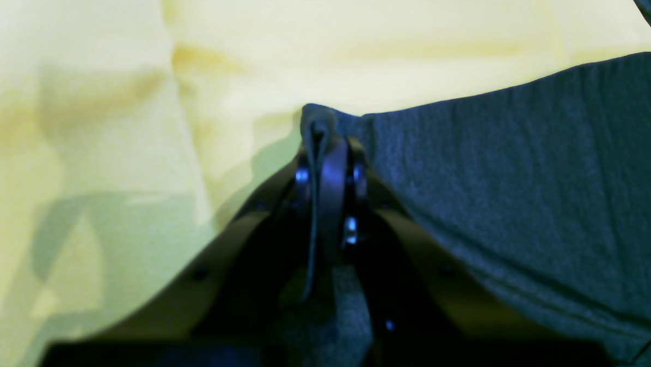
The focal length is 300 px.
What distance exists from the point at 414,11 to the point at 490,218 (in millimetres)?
126

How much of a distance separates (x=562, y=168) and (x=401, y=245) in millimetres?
182

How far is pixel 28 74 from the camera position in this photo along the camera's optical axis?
101 millimetres

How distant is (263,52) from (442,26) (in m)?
0.11

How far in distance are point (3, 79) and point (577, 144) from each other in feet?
0.97

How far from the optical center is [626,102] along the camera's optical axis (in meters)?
0.22

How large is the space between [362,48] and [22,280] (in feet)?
0.54

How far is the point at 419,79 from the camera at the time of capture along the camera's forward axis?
16.9 cm

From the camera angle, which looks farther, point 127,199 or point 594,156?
point 594,156

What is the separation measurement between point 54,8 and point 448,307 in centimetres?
15.7

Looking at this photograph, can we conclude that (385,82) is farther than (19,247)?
Yes

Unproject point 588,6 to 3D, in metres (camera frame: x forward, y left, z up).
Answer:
(0.242, -0.219, 0.147)

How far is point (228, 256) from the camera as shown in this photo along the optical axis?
69 millimetres

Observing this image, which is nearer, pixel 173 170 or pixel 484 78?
pixel 173 170

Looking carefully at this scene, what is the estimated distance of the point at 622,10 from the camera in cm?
26.1

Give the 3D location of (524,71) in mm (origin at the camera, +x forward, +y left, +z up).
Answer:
(202, -137, 77)

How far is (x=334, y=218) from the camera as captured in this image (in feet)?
0.32

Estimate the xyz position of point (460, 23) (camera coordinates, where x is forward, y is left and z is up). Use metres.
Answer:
(0.182, -0.083, 0.099)

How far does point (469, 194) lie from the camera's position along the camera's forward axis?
166 mm

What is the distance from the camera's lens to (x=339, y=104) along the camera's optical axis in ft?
0.49

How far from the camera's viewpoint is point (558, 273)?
0.568ft
